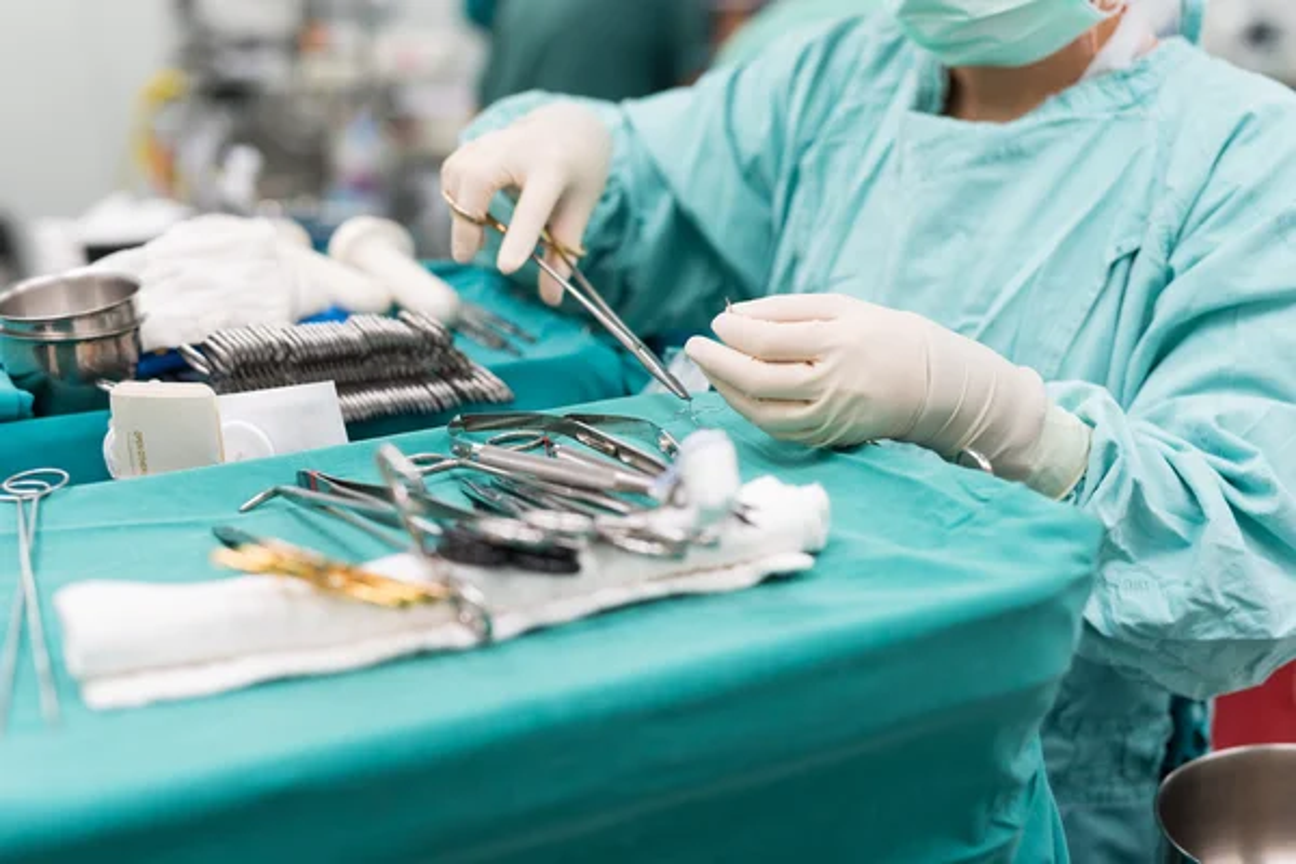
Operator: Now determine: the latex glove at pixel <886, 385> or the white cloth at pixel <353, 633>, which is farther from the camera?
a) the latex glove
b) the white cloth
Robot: a
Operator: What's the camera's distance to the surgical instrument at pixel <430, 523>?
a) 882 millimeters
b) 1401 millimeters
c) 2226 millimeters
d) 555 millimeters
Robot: a
